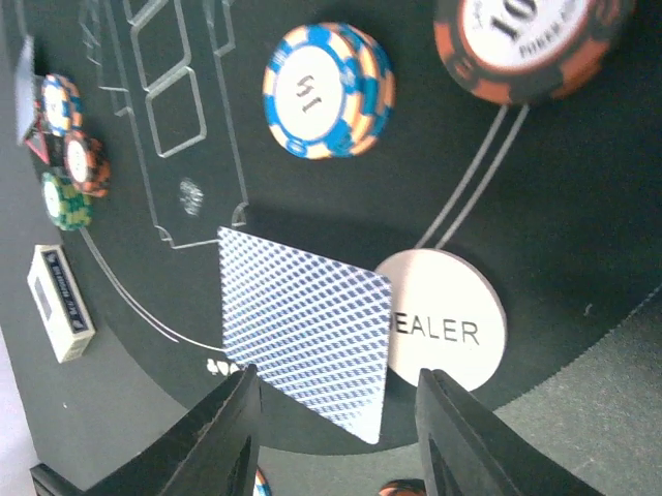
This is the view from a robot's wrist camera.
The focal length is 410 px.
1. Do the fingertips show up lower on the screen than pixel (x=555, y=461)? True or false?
False.
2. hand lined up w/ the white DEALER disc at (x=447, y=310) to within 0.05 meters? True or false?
true
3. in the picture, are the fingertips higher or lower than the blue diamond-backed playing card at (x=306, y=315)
The fingertips are lower in the picture.
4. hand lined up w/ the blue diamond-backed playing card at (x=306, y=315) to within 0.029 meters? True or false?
true
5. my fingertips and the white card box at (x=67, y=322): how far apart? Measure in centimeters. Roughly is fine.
33 centimeters from the fingertips.
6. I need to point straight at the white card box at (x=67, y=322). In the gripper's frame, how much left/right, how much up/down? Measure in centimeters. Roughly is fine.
Go 22 centimeters left and 13 centimeters down.
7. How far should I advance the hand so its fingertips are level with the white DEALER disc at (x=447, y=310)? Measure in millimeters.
About 31 millimeters.
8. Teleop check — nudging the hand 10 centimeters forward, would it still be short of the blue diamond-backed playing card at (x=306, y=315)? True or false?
false
